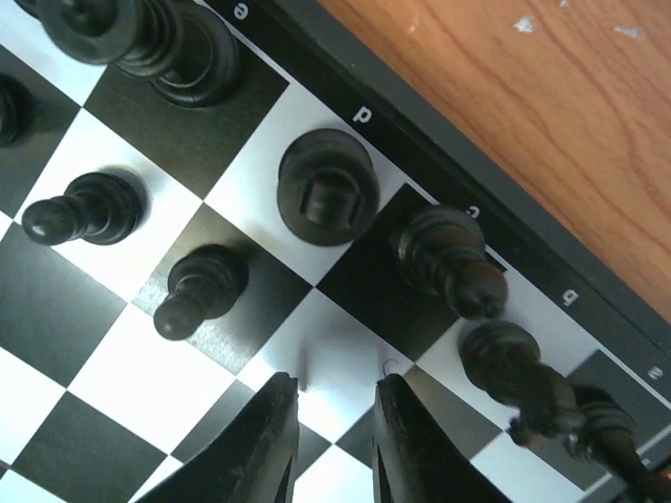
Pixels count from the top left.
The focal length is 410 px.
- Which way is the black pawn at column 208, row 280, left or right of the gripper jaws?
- left
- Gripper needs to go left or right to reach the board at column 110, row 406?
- Easy: left.
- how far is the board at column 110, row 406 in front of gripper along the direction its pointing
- Looks like 5 mm.
